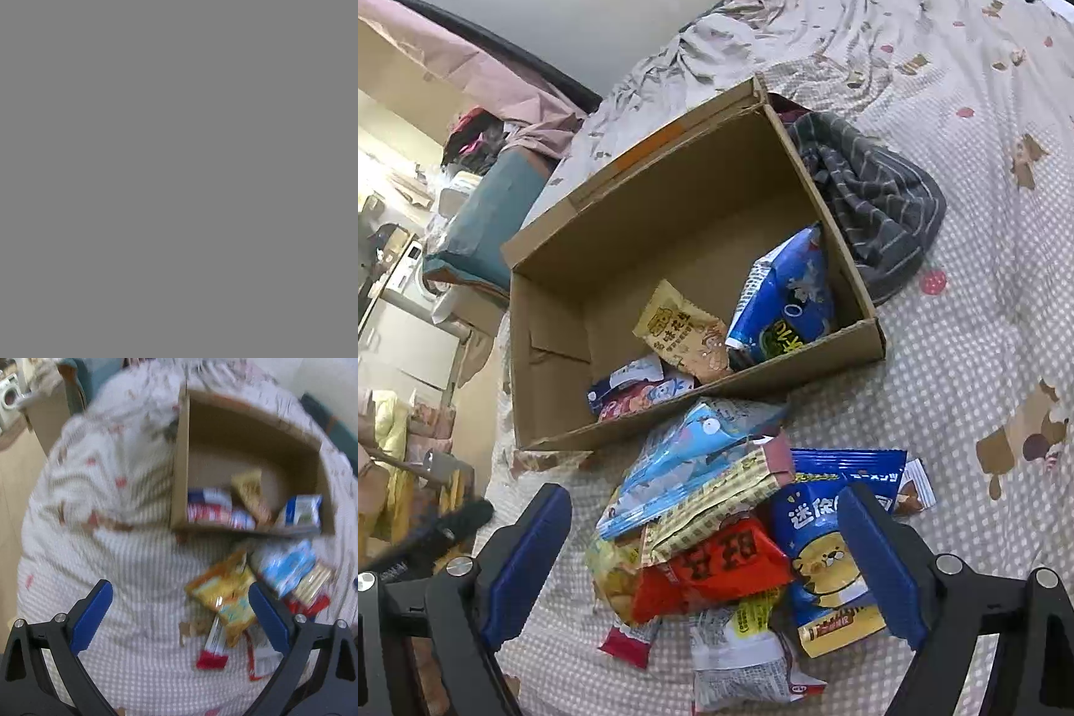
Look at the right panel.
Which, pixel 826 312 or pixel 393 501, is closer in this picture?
pixel 826 312

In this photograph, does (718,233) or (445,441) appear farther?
(445,441)

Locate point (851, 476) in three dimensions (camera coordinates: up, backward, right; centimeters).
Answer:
(-5.8, -17.5, 6.7)

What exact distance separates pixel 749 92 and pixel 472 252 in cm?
51.6

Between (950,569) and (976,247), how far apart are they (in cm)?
24.9

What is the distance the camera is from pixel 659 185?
0.291 meters

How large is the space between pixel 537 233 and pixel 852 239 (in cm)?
33.8

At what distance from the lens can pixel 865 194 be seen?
26.9 cm

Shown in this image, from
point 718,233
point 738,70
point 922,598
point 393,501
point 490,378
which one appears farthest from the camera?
point 490,378

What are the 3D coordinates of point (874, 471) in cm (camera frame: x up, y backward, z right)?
(-5.6, -17.6, 8.1)

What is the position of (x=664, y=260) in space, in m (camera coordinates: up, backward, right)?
(0.099, -0.377, -0.052)

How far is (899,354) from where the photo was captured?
0.230m

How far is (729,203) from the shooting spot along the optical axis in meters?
0.327

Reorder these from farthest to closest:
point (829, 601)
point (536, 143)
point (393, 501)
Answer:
point (393, 501)
point (536, 143)
point (829, 601)

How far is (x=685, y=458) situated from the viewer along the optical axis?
196mm

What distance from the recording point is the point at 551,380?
34.1cm

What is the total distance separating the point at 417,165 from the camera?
2.193 meters

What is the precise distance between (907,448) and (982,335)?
0.300 feet

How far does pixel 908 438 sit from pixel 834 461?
58 mm

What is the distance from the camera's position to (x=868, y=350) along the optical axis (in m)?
0.215

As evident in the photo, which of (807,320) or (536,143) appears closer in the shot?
(807,320)

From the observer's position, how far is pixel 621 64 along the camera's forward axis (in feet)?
3.647

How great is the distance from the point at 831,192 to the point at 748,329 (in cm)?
18.7
